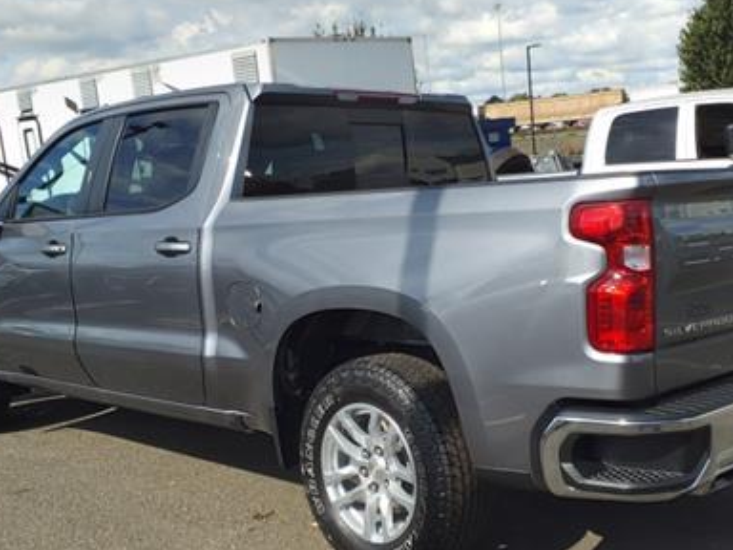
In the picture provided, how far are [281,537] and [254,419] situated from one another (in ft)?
1.70

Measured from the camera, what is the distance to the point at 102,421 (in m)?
6.60

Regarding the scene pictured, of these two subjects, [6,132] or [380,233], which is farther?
[6,132]

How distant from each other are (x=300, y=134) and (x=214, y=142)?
39 cm

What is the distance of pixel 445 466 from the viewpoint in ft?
11.5

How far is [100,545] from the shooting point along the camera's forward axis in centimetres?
444

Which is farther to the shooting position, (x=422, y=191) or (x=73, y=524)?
(x=73, y=524)

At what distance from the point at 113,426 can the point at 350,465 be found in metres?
2.95

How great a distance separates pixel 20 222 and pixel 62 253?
0.58 metres

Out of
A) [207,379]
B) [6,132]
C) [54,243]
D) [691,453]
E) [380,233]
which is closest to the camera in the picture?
[691,453]

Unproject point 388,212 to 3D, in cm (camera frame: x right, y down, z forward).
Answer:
(8, -22, 371)

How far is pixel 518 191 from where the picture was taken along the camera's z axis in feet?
10.8

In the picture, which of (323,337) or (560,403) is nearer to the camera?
(560,403)

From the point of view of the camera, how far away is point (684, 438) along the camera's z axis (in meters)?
3.09

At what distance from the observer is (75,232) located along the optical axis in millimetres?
5184

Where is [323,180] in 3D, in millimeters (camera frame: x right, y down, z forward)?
(-193, -427, 4694)

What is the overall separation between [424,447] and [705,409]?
943mm

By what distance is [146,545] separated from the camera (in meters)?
4.40

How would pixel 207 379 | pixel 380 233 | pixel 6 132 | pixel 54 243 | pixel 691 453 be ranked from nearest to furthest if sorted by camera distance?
pixel 691 453 → pixel 380 233 → pixel 207 379 → pixel 54 243 → pixel 6 132

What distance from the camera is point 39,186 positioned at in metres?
5.67

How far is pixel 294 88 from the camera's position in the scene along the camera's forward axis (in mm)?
4684

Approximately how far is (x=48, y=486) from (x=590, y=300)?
334 centimetres

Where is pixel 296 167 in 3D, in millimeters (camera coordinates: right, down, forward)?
(-309, -479, 4624)
